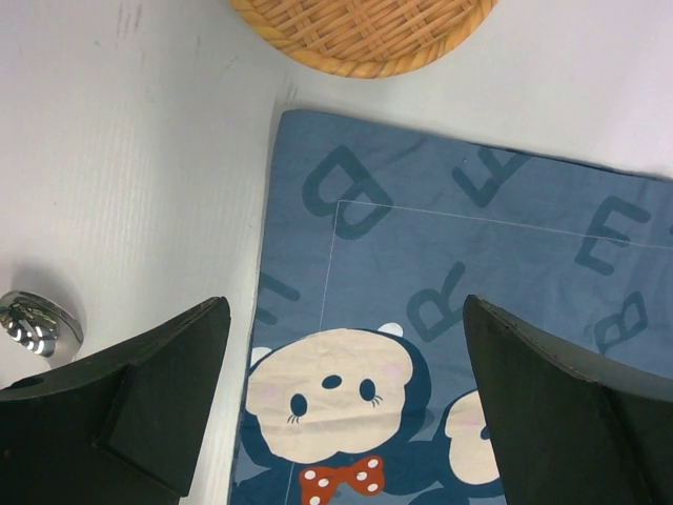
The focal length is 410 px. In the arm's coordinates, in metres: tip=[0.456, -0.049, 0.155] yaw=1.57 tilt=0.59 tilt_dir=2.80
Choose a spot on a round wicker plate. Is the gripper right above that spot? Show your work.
Round wicker plate: at (365, 39)
Spot straight below the gripper: (303, 221)
Offset right in the picture ≈ 0.037 m
Offset up in the picture ≈ 0.107 m
Picture right, in the arm's axes = (cos(yaw), sin(yaw)) = (cos(1.57), sin(1.57)) = (0.001, 1.000)
Picture up, in the arm's axes = (-sin(yaw), cos(yaw)) = (-1.000, 0.001)
Move = offset right × picture right + offset up × picture up = 0.037 × (0.001, 1.000) + 0.107 × (-1.000, 0.001) = (-0.107, 0.037) m
Target = tip + move = (0.456, -0.049) + (-0.107, 0.037) = (0.349, -0.012) m
Length of the move = √((-0.107)² + 0.037²) = 0.113 m
Lined up (within 0.02 m)? 0.113 ≥ 0.02, so no
